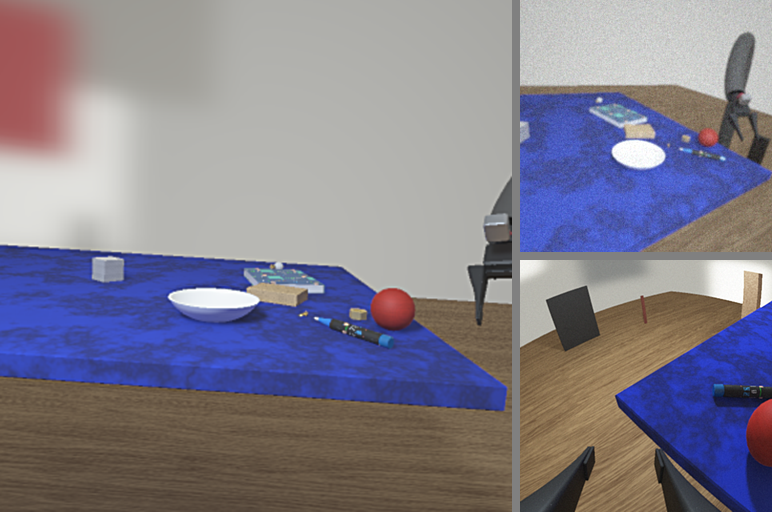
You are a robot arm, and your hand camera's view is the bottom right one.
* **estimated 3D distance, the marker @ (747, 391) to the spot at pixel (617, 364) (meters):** 1.71
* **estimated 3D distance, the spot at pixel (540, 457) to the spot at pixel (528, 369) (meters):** 1.73
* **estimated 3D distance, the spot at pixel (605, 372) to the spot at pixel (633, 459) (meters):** 1.06
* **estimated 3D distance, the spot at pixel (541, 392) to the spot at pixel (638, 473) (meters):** 1.41
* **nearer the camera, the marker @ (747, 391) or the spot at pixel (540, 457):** marker @ (747, 391)
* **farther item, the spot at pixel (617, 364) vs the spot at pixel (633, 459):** spot at pixel (617, 364)
